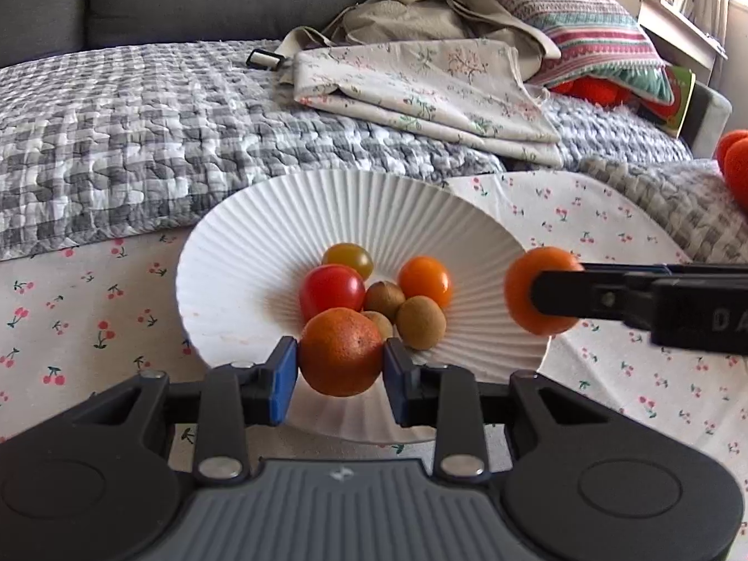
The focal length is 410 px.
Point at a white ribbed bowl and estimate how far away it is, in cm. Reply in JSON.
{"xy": [246, 258], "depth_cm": 24.8}
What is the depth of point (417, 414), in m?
0.097
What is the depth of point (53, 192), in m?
0.259
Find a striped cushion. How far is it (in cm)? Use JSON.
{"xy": [599, 39], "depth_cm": 49.8}
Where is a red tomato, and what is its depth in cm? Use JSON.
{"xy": [332, 286], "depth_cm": 22.5}
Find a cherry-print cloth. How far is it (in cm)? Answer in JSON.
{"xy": [9, 343], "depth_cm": 19.6}
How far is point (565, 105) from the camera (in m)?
0.531
